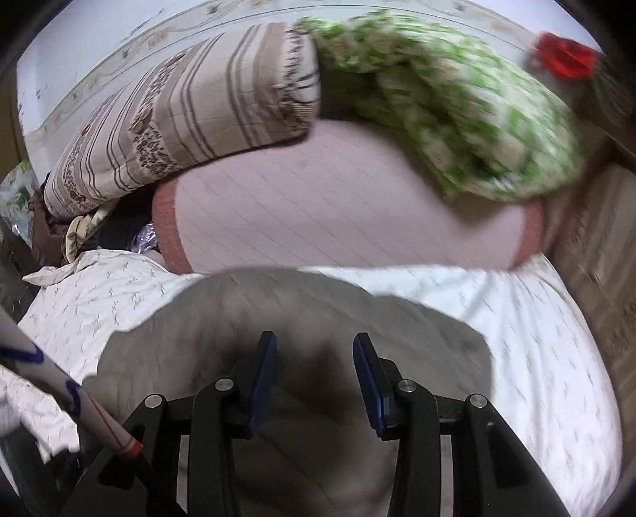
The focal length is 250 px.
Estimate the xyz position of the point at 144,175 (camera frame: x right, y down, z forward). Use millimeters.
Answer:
(-306, -177, 336)

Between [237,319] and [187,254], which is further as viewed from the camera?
[187,254]

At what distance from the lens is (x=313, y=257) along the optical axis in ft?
1.280

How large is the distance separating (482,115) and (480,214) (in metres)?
0.187

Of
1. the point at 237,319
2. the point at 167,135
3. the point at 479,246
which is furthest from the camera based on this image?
the point at 479,246

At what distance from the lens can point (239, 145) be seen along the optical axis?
0.334m

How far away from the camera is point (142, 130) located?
0.894 ft

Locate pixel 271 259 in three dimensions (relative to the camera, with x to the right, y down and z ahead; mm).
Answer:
(-71, -23, 399)

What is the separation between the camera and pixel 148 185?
17.12 inches

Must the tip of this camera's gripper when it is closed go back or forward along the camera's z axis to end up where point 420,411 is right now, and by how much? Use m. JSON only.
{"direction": "back", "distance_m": 0.069}

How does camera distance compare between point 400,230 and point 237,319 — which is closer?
point 237,319

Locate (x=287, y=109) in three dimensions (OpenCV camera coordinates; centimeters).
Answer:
(-3.7, -22.5, 27.9)

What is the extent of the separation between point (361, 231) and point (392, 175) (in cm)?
9.8

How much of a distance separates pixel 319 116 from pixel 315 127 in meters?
0.062

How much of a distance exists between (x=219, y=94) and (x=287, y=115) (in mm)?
104

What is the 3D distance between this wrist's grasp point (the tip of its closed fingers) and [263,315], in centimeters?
5.6

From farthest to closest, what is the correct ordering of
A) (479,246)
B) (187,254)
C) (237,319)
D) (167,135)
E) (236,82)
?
1. (187,254)
2. (479,246)
3. (167,135)
4. (236,82)
5. (237,319)

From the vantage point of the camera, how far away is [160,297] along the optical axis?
365 mm

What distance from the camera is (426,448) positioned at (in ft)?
0.149

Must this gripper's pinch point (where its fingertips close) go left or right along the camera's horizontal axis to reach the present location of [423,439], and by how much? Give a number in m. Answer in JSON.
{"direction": "right", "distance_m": 0.028}

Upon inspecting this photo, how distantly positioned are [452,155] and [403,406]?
1.047ft

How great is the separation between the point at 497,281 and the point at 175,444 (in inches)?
18.43

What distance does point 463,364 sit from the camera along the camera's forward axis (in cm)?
18.2

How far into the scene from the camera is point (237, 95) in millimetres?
252

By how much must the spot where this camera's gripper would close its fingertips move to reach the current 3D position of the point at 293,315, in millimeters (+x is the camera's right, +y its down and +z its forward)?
(-16, -6, 42)

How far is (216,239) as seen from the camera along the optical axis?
384 millimetres

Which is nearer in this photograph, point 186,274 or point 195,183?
point 195,183
